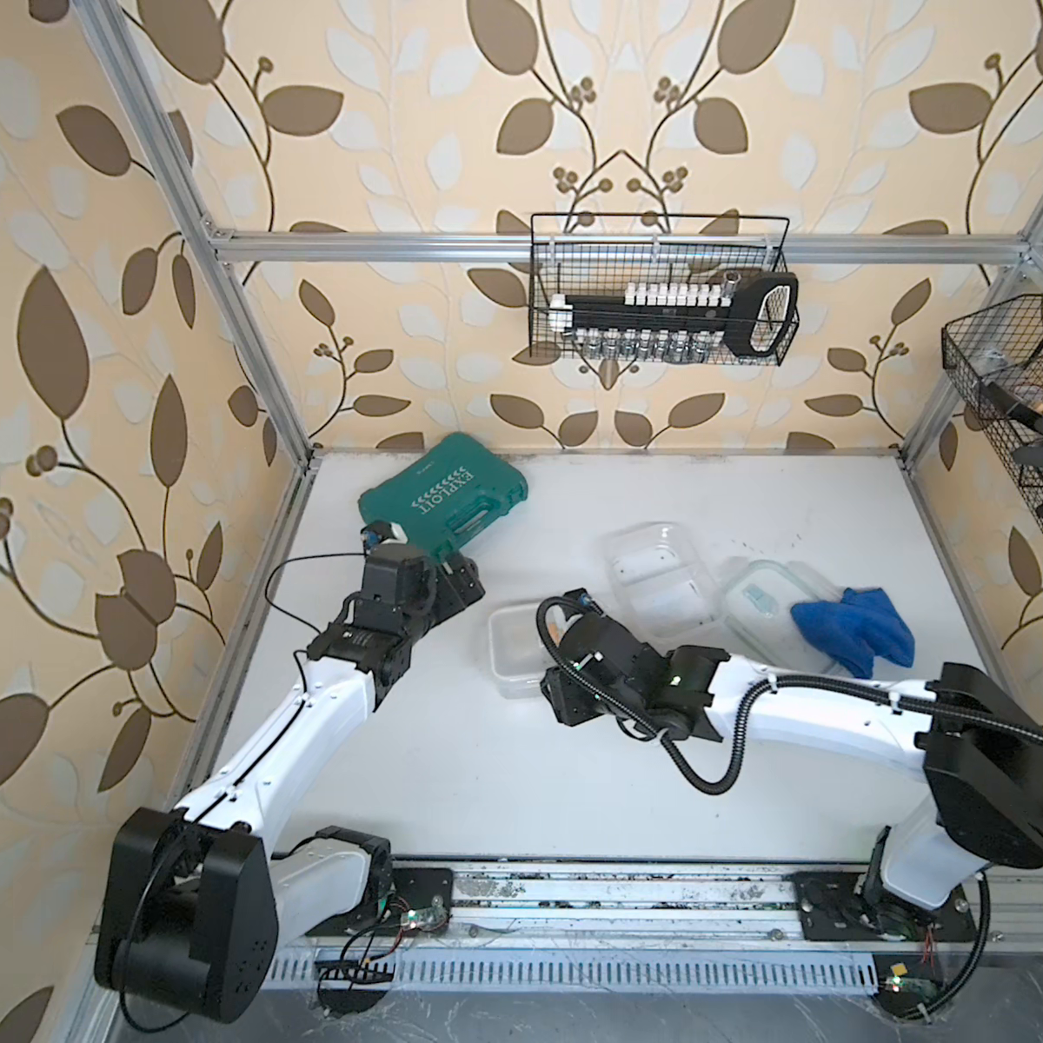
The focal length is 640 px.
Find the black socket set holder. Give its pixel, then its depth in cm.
(653, 319), 86.4 cm
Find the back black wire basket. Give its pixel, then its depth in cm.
(670, 289), 82.7 cm
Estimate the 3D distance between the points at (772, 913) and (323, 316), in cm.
106.1
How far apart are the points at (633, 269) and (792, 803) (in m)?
0.80
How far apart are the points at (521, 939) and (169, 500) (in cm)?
72.0
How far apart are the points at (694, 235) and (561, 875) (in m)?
0.89
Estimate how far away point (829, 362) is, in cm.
111.0
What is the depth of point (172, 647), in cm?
87.9
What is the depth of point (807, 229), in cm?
93.2
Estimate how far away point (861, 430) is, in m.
1.22
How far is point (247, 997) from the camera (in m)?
0.42
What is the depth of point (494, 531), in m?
1.11
